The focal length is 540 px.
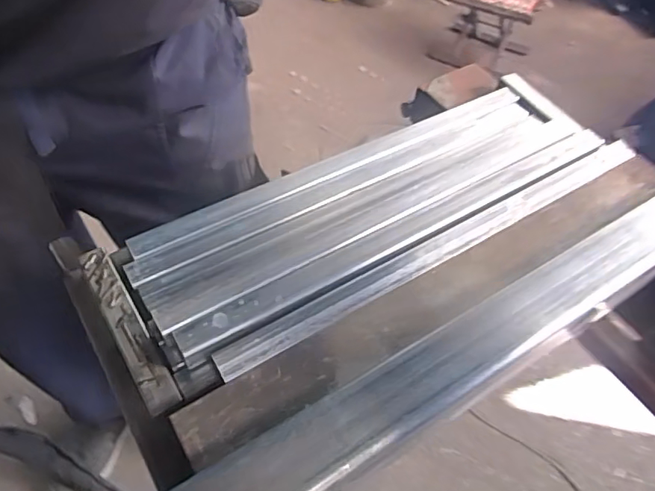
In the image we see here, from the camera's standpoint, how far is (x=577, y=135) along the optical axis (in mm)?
463

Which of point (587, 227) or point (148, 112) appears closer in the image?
point (587, 227)

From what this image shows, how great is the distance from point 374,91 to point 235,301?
5.555 ft

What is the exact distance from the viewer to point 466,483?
3.717ft

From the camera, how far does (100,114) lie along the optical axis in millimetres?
444

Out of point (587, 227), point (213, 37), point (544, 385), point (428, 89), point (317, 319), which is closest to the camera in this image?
point (317, 319)

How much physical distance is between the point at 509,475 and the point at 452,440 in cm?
13.3

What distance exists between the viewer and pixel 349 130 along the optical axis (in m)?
1.754

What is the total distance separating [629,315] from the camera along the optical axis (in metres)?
0.367

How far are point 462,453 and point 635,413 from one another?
1.201 feet

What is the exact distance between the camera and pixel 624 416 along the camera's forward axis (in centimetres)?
114.8

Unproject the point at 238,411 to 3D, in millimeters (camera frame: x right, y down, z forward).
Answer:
(-48, 89, 286)

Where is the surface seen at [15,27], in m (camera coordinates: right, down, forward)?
(-0.163, -0.114, 0.280)

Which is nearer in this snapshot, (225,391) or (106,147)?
(225,391)

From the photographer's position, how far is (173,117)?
0.470 meters

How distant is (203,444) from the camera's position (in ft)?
0.912

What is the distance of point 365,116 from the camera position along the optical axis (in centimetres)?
179.9

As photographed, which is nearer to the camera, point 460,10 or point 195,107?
point 195,107

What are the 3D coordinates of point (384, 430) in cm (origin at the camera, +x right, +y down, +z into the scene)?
(2.9, 9.4, 27.1)

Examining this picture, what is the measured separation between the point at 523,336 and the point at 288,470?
153mm

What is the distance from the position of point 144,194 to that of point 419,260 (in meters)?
0.292

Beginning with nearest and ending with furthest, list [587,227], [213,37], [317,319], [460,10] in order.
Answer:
1. [317,319]
2. [587,227]
3. [213,37]
4. [460,10]

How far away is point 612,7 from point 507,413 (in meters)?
2.064
